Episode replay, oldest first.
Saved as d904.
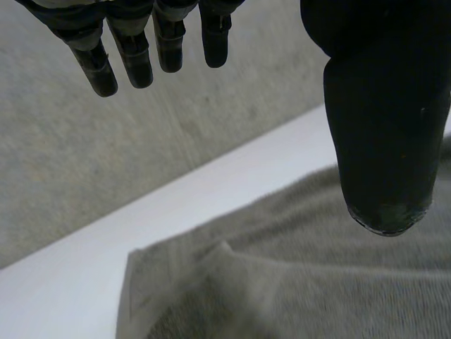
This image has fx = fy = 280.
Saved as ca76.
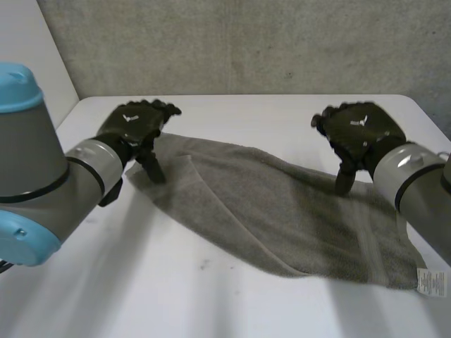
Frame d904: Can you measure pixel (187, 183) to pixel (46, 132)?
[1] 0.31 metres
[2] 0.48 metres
[1]
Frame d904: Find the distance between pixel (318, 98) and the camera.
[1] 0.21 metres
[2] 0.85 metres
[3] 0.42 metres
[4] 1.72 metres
[2]
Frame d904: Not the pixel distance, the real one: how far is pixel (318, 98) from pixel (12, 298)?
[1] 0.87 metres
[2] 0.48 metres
[1]
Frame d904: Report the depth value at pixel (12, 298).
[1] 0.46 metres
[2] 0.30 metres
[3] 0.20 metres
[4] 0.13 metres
[1]
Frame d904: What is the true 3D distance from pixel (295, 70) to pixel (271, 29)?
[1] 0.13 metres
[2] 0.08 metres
[1]
